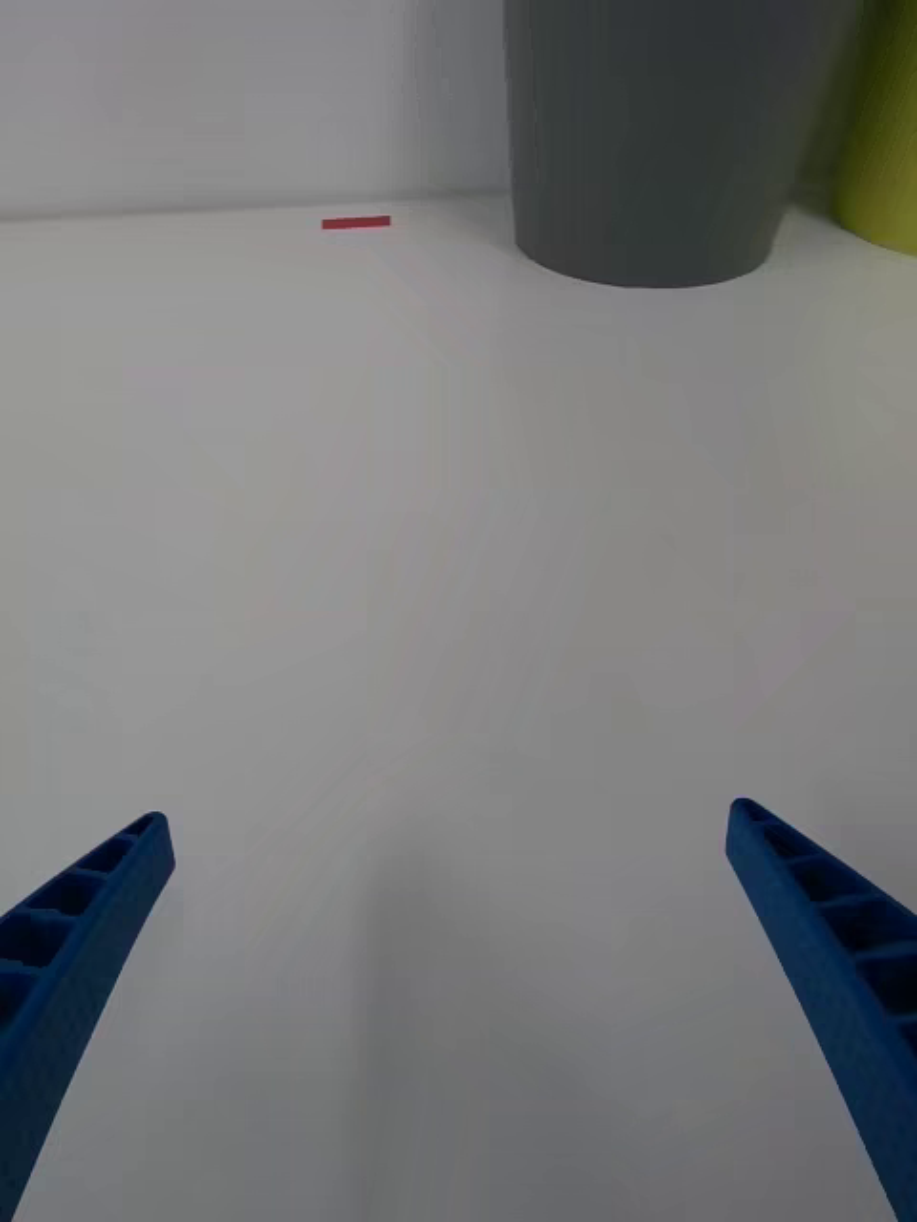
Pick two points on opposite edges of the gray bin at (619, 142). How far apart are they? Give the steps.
True size ≈ 15.2 cm
Edges: (512, 143), (805, 143)
Size in the image = 805 − 512 = 293 px
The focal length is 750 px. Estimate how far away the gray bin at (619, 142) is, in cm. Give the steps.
Depth = focal length × true size ÷ size in the image = 750 × 15.2 ÷ 293 = 38.9 cm
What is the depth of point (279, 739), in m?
0.208
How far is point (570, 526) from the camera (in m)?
0.270
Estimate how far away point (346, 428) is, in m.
0.318
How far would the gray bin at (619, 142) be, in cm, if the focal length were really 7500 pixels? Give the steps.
Depth = focal length × true size ÷ size in the image = 7500 × 15.2 ÷ 293 = 389.1 cm
